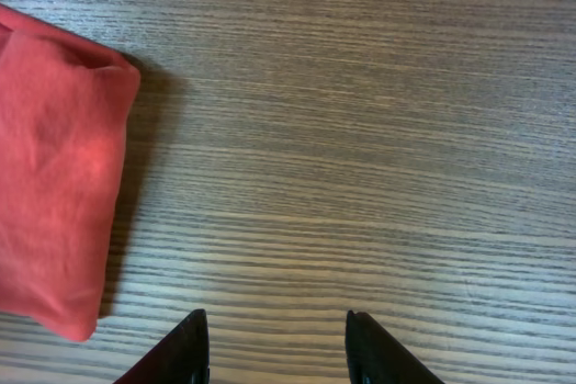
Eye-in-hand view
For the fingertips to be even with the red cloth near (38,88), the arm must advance 0.079 meters.
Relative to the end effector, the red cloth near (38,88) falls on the left.
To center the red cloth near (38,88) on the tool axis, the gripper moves 0.103 meters left and 0.051 meters up.
